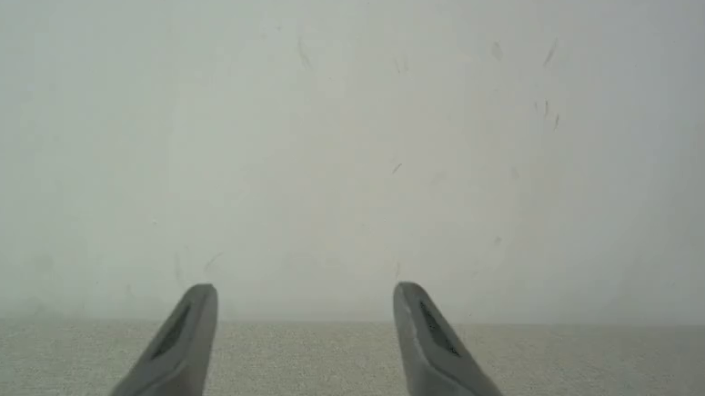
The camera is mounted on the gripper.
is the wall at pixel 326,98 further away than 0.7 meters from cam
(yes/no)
No.
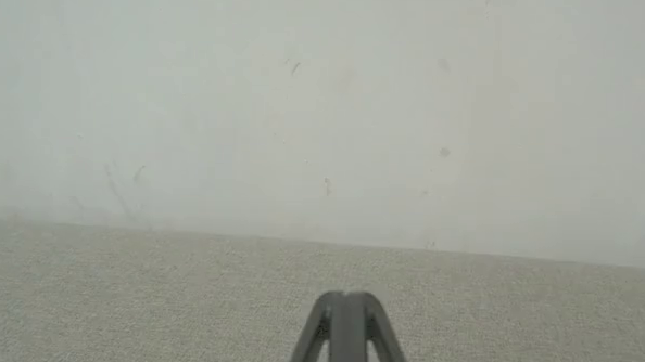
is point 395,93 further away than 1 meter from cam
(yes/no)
No.
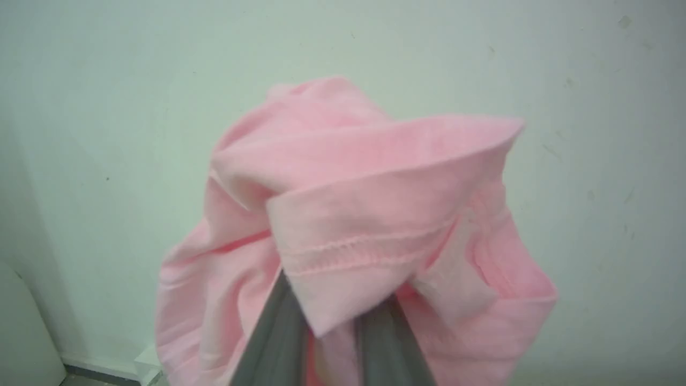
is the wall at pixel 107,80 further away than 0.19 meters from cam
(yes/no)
Yes.
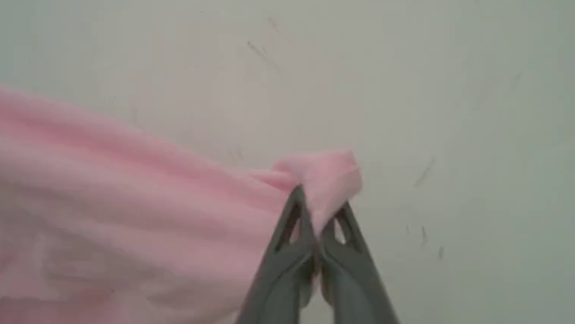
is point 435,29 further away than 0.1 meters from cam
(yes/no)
Yes.
